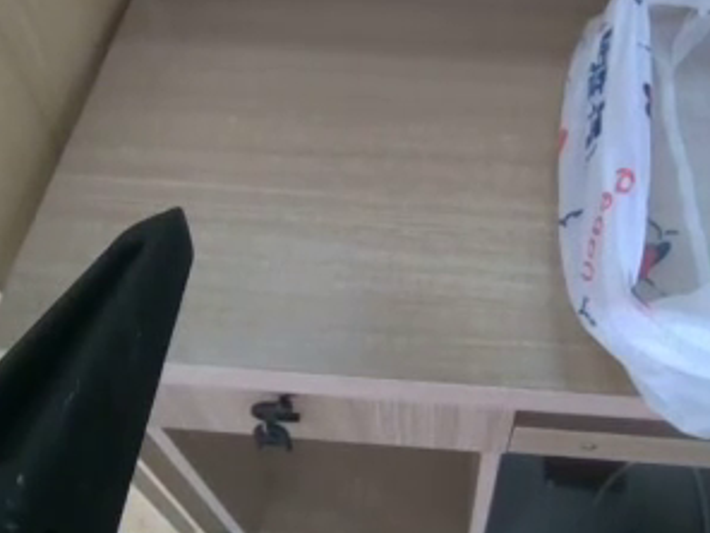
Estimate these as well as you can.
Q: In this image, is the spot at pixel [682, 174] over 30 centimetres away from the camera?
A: Yes
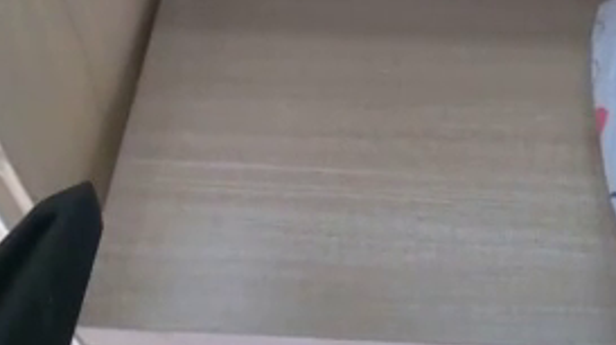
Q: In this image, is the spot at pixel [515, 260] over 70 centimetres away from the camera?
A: No
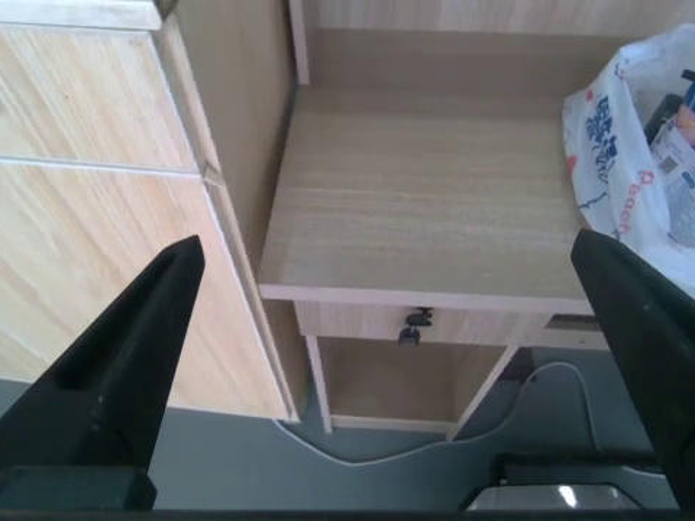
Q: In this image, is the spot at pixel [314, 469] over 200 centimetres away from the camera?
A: No
